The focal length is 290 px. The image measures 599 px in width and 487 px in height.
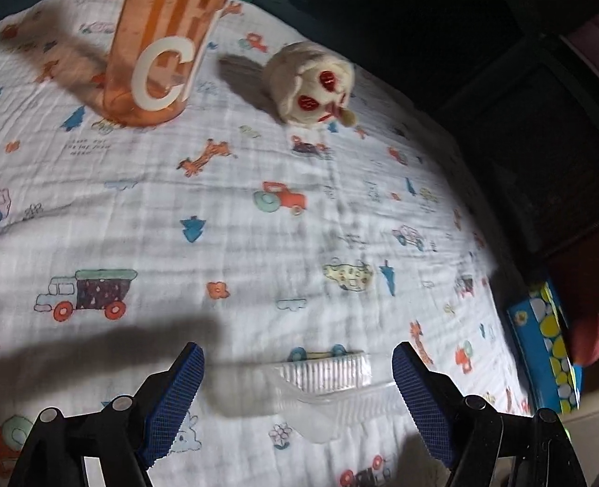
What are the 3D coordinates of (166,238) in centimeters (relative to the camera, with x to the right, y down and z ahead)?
(-7.7, -0.4, 15.3)

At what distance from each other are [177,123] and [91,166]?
3.17 inches

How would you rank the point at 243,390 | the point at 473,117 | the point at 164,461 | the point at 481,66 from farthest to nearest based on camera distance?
the point at 473,117 > the point at 481,66 > the point at 243,390 > the point at 164,461

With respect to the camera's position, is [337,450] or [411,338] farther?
[411,338]

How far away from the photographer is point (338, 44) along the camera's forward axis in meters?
0.42

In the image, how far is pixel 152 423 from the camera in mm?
62

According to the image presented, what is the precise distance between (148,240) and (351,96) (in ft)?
1.34

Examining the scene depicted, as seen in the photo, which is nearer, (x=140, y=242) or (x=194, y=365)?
(x=194, y=365)

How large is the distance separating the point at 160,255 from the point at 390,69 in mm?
582

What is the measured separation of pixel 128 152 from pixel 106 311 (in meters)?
0.11

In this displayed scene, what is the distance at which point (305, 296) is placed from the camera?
18.3 cm

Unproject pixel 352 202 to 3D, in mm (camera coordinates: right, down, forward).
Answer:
(49, -39, 262)

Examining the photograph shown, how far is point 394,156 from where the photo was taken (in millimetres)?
376

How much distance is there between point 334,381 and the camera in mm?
162

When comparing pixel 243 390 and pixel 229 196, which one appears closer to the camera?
pixel 243 390

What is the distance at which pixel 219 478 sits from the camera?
3.91 inches

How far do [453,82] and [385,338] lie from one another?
2.229ft

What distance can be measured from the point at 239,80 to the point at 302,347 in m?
0.28

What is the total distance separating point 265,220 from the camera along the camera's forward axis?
0.648 feet

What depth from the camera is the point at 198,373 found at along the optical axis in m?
0.10

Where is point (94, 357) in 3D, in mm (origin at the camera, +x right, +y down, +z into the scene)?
(-98, 51, 102)

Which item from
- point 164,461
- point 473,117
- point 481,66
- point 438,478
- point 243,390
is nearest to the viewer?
point 164,461

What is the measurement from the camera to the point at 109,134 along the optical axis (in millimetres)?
163
